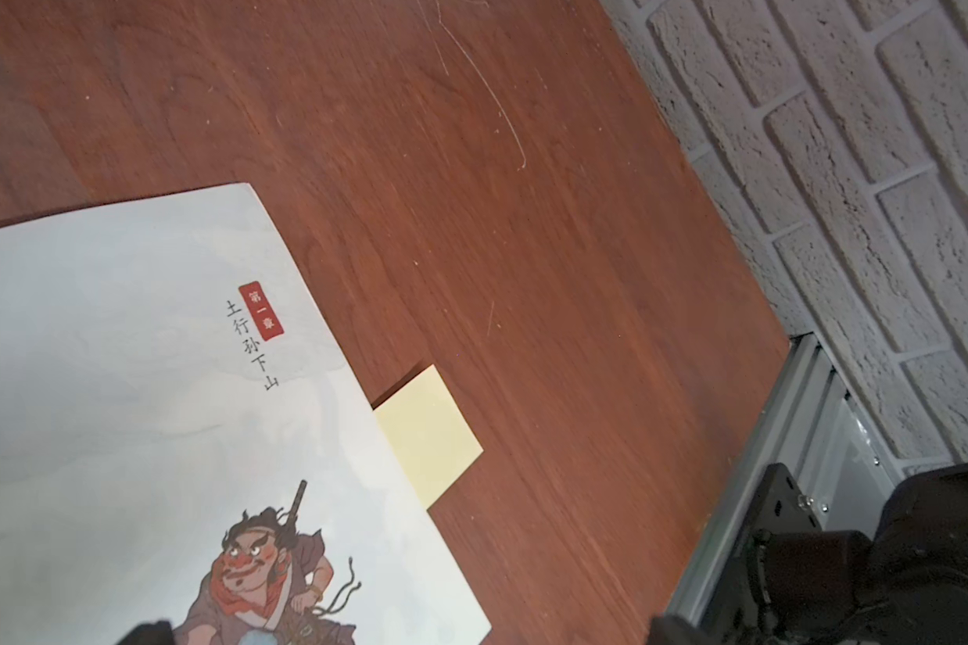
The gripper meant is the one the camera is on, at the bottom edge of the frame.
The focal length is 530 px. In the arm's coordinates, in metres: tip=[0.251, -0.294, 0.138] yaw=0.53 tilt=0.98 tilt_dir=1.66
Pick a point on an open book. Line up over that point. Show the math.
Open book: at (39, 385)
Spot straight below the gripper: (232, 591)
Offset right in the picture ≈ -0.073 m
Offset up in the picture ≈ 0.062 m
Picture right, in the arm's axes = (cos(yaw), sin(yaw)) = (cos(0.53), sin(0.53)) = (0.863, 0.506)
Picture up, in the arm's axes = (-sin(yaw), cos(yaw)) = (-0.506, 0.863)
Move = offset right × picture right + offset up × picture up = -0.073 × (0.863, 0.506) + 0.062 × (-0.506, 0.863) = (-0.094, 0.017) m
Goal = tip + move = (0.251, -0.294) + (-0.094, 0.017) = (0.157, -0.277) m
Distance to move = √((-0.094)² + 0.017²) = 0.096 m
Lined up already (within 0.02 m)? 0.096 ≥ 0.02, so no
